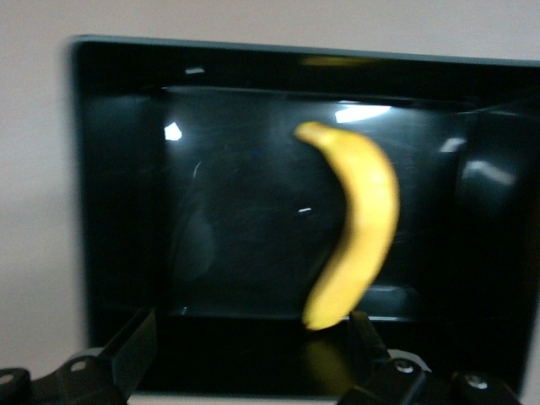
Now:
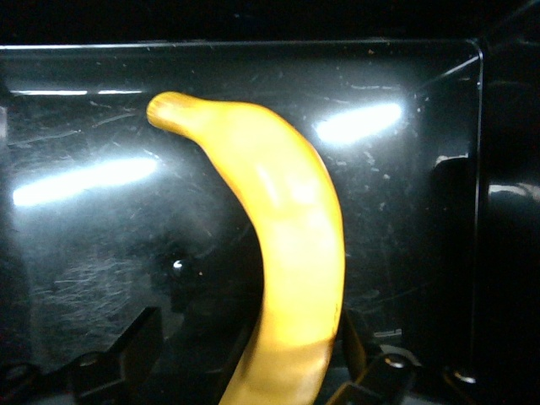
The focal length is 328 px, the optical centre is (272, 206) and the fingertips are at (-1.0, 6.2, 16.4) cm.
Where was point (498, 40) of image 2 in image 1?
[488, 104]
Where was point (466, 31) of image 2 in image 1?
[466, 98]
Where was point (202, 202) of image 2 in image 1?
[314, 176]
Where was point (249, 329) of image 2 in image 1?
[333, 242]
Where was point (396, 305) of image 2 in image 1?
[413, 240]
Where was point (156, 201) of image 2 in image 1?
[289, 173]
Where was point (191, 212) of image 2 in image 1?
[307, 180]
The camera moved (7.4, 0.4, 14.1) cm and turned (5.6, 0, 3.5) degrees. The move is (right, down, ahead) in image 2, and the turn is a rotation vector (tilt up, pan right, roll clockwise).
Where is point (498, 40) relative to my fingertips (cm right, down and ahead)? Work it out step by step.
Same point in image 1: (488, 104)
Lens distortion: small
Without the rotation = (488, 104) rotated by (-5.6, 0, -3.5) degrees = (477, 126)
Shift in y = 126 - 40 = 86 px
Pixels from centre = 126 - 206 = -80 px
Depth = (focal length * move down - pixels from centre * move ahead) / shift = (328 * 0.4 - (-80) * 14.1) / 86 = (131.2 - (-1128)) / 86 = 1259.2 / 86 = 14.6 cm
Right of the camera = (x - centre x) * depth / focal length = (498 - 272) * 14.6 / 328 = 10.1 cm
Down from the camera = (y - centre y) * depth / focal length = (40 - 206) * 14.6 / 328 = -7.4 cm
From the fingertips = (right, down, depth) - fingertips = (10.1, -7.4, 14.6) - (-1.0, 6.2, 16.4) = (11.1, -13.6, -1.8) cm
Between the fingers? no
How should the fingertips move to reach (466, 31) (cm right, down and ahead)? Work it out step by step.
Same point in image 1: (466, 98)
Lens distortion: small
Without the rotation = (466, 98) rotated by (-5.6, 0, -3.5) degrees = (455, 121)
Shift in y = 121 - 31 = 90 px
Pixels from centre = 121 - 206 = -85 px
Depth = (focal length * move down - pixels from centre * move ahead) / shift = (328 * 0.4 - (-85) * 14.1) / 90 = (131.2 - (-1198.5)) / 90 = 1329.7 / 90 = 14.8 cm
Right of the camera = (x - centre x) * depth / focal length = (466 - 272) * 14.8 / 328 = 8.8 cm
Down from the camera = (y - centre y) * depth / focal length = (31 - 206) * 14.8 / 328 = -7.9 cm
From the fingertips = (right, down, depth) - fingertips = (8.8, -7.9, 14.8) - (-1.0, 6.2, 16.4) = (9.8, -14.1, -1.6) cm
Between the fingers? no
